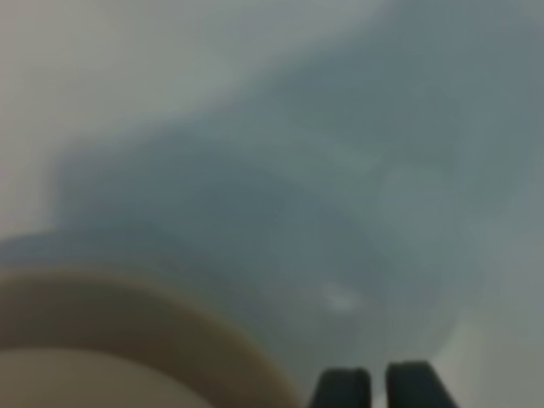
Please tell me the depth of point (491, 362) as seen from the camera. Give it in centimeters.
About 20.3 centimeters
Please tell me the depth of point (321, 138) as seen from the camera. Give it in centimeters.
About 19.2 centimeters
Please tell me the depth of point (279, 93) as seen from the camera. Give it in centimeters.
About 18.9 centimeters
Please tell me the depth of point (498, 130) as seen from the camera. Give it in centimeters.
About 19.9 centimeters
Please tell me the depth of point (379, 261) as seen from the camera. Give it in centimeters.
About 19.6 centimeters
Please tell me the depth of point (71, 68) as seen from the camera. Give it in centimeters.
About 18.2 centimeters
